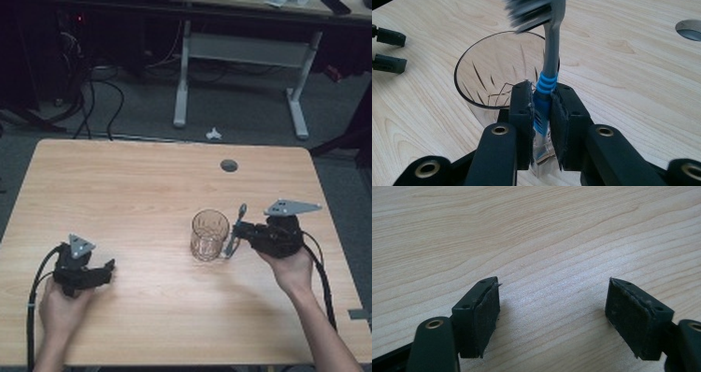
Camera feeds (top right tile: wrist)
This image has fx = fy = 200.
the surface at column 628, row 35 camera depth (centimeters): 30
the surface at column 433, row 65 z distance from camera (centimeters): 30
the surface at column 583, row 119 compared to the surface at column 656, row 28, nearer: surface at column 583, row 119
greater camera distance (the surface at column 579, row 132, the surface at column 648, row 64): surface at column 648, row 64
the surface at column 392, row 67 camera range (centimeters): 28
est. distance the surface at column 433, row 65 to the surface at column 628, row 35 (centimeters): 29
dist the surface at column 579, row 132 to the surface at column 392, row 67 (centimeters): 30
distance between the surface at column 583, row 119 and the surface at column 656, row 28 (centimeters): 30
